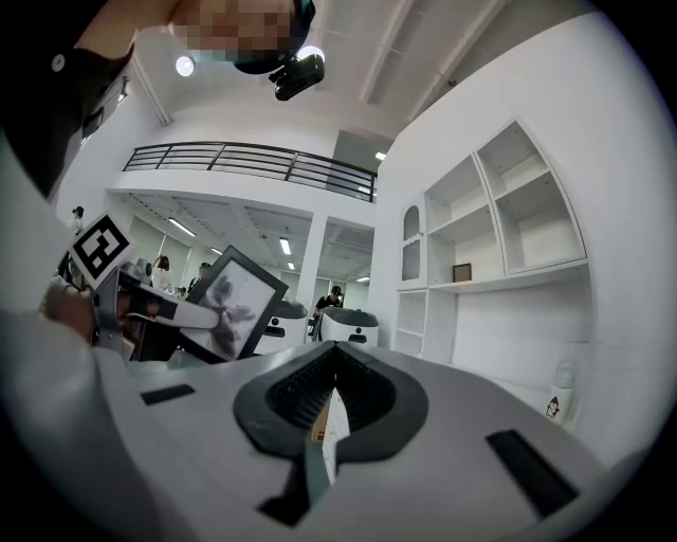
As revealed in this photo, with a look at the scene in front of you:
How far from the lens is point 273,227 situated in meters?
3.483

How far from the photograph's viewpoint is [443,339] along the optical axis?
747 millimetres

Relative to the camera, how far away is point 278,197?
220.3 cm

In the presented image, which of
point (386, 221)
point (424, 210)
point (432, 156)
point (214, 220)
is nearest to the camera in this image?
point (424, 210)

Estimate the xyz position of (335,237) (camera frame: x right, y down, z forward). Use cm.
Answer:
(-5.6, -57.0, 323.0)

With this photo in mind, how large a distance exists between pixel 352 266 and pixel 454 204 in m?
4.337

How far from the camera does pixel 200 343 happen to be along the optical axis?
0.488 ft

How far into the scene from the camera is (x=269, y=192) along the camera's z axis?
218.6 centimetres

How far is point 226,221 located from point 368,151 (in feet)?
12.293

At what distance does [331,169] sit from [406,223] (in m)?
2.275

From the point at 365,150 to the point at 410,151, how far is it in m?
2.087

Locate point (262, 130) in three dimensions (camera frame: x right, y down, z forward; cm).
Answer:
(-168.5, -300.1, 272.4)

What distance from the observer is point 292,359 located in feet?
0.250

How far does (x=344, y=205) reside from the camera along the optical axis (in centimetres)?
239.9

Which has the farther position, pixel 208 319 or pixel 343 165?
pixel 343 165

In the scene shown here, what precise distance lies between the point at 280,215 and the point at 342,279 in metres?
3.306

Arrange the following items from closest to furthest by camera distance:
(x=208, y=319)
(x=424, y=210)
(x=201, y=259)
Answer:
1. (x=208, y=319)
2. (x=424, y=210)
3. (x=201, y=259)

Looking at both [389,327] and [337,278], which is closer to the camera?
[389,327]

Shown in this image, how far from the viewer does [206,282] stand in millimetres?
179

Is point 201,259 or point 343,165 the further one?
point 201,259

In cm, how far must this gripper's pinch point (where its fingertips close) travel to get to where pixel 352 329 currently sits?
128.3

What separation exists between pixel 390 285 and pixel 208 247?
20.947 ft

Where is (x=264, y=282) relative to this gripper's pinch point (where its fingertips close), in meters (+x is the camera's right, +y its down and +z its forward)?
(-0.105, -0.028, 0.122)

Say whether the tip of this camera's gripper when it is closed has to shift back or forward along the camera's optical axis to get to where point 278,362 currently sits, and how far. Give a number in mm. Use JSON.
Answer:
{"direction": "back", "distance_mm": 37}

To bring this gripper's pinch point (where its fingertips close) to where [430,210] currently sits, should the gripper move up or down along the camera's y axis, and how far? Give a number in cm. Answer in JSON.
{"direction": "up", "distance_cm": 40.4}

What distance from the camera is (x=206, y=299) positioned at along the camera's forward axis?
6.80 inches

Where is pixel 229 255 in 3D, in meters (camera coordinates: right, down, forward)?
(-0.159, -0.014, 0.206)
